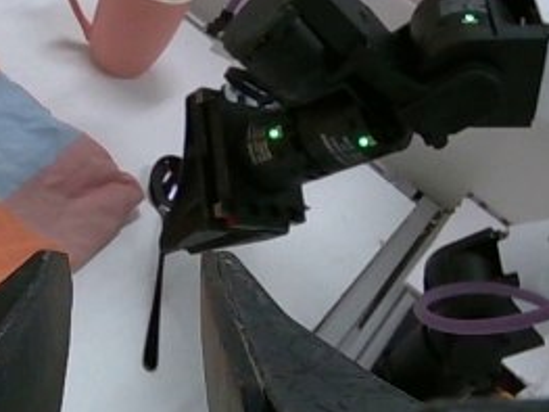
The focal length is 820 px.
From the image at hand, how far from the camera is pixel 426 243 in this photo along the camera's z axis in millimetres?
832

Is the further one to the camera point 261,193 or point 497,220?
point 497,220

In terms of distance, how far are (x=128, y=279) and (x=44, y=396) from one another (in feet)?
1.649

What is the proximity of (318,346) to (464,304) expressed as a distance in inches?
19.80

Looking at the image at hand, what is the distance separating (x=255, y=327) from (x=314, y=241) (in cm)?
65.2

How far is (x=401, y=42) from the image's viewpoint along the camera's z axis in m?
0.467

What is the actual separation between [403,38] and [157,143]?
327 millimetres

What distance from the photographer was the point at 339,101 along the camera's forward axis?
484 mm

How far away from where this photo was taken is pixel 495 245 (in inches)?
23.36

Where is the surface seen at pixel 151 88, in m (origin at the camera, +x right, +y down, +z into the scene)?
(-0.121, -0.115, 0.791)

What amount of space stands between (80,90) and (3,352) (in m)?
0.674

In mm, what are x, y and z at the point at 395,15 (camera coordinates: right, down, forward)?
(124, -198, 869)

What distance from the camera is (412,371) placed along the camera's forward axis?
643 mm

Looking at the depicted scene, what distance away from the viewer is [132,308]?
602 mm

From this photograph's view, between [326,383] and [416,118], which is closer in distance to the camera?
[326,383]

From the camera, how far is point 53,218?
609 mm

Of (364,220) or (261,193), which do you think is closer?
(261,193)

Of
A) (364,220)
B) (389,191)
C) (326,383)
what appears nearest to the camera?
(326,383)

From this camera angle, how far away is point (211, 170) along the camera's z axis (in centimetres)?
55.1

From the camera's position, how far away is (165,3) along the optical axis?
0.714 meters

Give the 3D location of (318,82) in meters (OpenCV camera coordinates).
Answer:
(0.024, -0.070, 0.470)

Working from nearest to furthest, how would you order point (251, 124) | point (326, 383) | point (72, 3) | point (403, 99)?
point (326, 383)
point (403, 99)
point (251, 124)
point (72, 3)

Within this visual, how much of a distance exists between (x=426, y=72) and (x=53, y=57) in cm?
42.3
